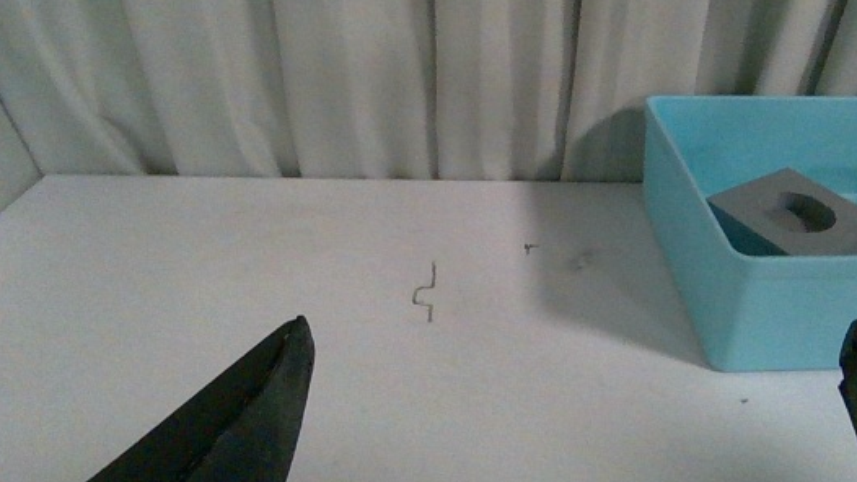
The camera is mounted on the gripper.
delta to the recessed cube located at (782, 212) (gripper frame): Right: 195 mm / down: 182 mm / forward: 325 mm
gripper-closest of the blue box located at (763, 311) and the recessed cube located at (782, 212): The blue box
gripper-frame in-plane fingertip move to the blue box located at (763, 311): Right: 150 mm / down: 194 mm
